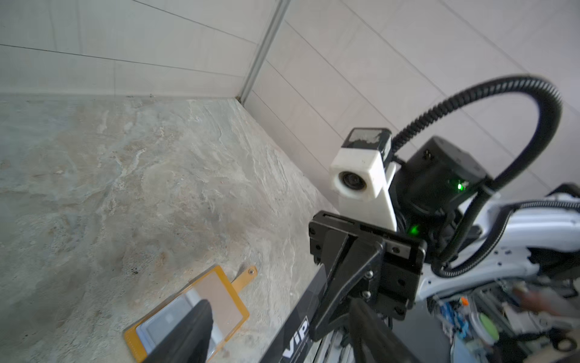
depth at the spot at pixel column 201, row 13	54.0 centimeters
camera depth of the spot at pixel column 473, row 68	51.0 centimeters
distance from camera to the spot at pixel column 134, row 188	39.8 centimeters
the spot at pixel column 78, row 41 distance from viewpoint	40.9 centimeters
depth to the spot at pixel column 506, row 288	114.3 centimeters
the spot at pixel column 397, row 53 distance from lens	57.7 centimeters
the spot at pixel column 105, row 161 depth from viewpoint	39.8 centimeters
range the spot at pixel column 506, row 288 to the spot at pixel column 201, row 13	187.2 centimeters
